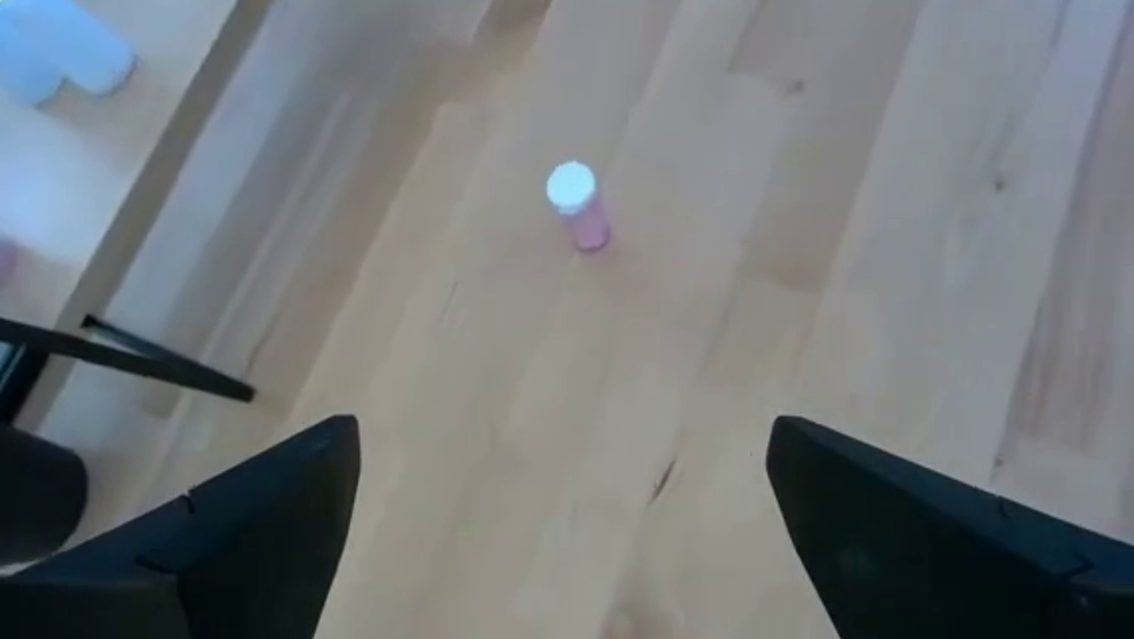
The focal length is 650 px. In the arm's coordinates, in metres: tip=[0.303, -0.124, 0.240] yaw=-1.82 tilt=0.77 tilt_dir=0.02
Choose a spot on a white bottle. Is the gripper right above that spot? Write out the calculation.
White bottle: at (66, 34)
Going straight down, the gripper lands at: (646, 557)
Offset right in the picture ≈ -0.260 m
Offset up in the picture ≈ 0.244 m
Picture right, in the arm's axes = (cos(yaw), sin(yaw)) = (cos(-1.82), sin(-1.82)) = (-0.247, -0.969)
Picture up, in the arm's axes = (-sin(yaw), cos(yaw)) = (0.969, -0.247)
Move = offset right × picture right + offset up × picture up = -0.260 × (-0.247, -0.969) + 0.244 × (0.969, -0.247) = (0.301, 0.192) m
Goal = tip + move = (0.303, -0.124) + (0.301, 0.192) = (0.604, 0.068) m
Distance to move = √(0.301² + 0.192²) = 0.357 m
Lined up (within 0.02 m)? 0.357 ≥ 0.02, so no
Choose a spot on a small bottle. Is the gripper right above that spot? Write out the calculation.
Small bottle: at (569, 186)
Going straight down, the gripper lands at: (646, 557)
Offset right in the picture ≈ -0.021 m
Offset up in the picture ≈ 0.183 m
Picture right, in the arm's axes = (cos(yaw), sin(yaw)) = (cos(-1.82), sin(-1.82)) = (-0.247, -0.969)
Picture up, in the arm's axes = (-sin(yaw), cos(yaw)) = (0.969, -0.247)
Move = offset right × picture right + offset up × picture up = -0.021 × (-0.247, -0.969) + 0.183 × (0.969, -0.247) = (0.183, -0.025) m
Goal = tip + move = (0.303, -0.124) + (0.183, -0.025) = (0.486, -0.149) m
Distance to move = √(0.183² + (-0.025)²) = 0.185 m
Lined up (within 0.02 m)? 0.185 ≥ 0.02, so no
